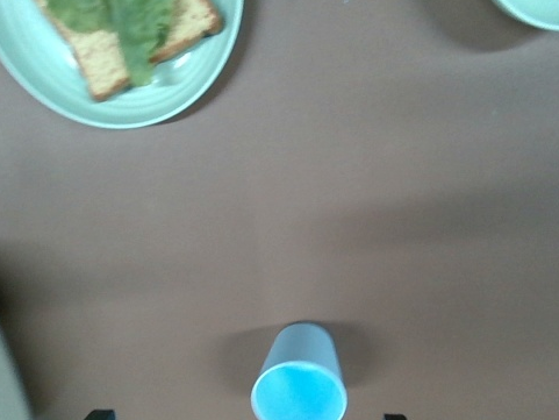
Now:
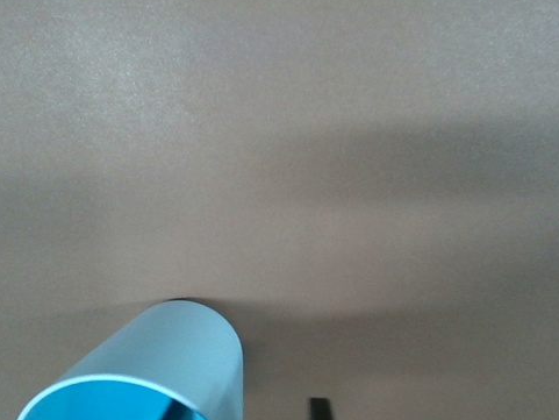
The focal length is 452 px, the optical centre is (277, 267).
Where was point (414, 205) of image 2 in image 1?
[415, 273]
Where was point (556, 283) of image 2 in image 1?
[490, 306]
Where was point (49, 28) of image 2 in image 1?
[242, 205]
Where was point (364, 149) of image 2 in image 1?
[390, 249]
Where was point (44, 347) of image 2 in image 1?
[230, 347]
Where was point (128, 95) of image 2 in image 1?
[278, 231]
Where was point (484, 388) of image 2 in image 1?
[457, 359]
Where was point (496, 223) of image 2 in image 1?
[457, 279]
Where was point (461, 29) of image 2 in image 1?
[434, 197]
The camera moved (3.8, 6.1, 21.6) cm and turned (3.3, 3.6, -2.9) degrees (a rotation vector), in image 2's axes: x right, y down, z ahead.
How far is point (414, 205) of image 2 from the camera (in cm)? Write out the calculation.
Same point in image 1: (415, 273)
Lens distortion: small
Corrected for the turn = (415, 273) rotated by (-3.3, -3.6, 2.9) degrees = (384, 305)
Disparity in y = 305 - 205 = 100 px
Pixels from centre = 305 - 267 = 38 px
Depth = (focal length * move down - pixels from centre * move ahead) / disparity = (452 * 6.1 - 38 * 21.6) / 100 = (2757.2 - 820.8) / 100 = 1936.4 / 100 = 19.4 cm
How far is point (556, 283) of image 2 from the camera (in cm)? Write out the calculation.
Same point in image 1: (490, 306)
Lens distortion: small
Corrected for the turn = (490, 306) rotated by (-3.3, -3.6, 2.9) degrees = (455, 341)
Disparity in x = 455 - 556 = -101 px
Pixels from centre = 455 - 277 = 178 px
Depth = (focal length * move right - pixels from centre * move ahead) / disparity = (452 * 3.8 - 178 * 21.6) / (-101) = (1717.6 - 3844.8) / (-101) = -2127.2 / (-101) = 21.1 cm
